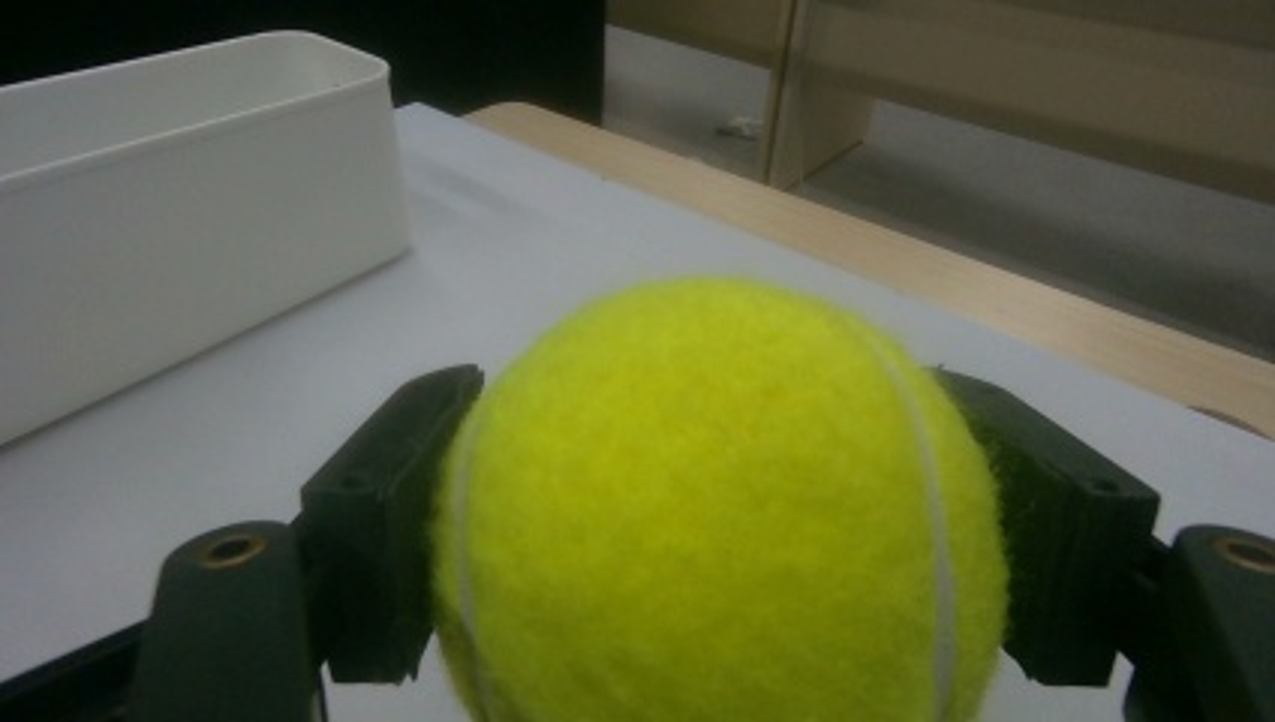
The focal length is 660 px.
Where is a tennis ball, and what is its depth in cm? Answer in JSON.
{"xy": [720, 558], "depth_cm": 5.4}
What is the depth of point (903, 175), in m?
1.93
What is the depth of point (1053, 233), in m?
1.74
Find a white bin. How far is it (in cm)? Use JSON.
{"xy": [199, 175], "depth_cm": 25.1}
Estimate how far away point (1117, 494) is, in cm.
6.5
